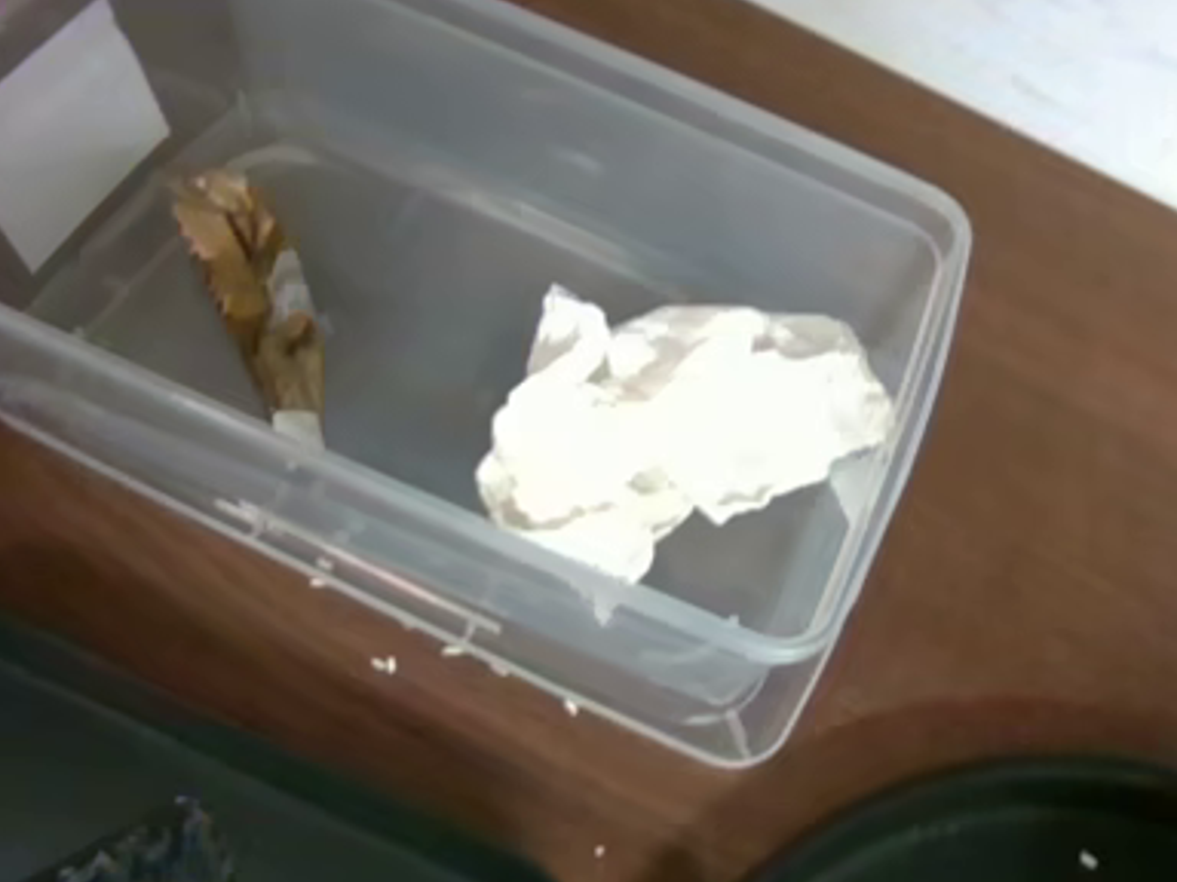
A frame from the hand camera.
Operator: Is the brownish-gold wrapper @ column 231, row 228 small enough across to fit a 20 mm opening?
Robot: No.
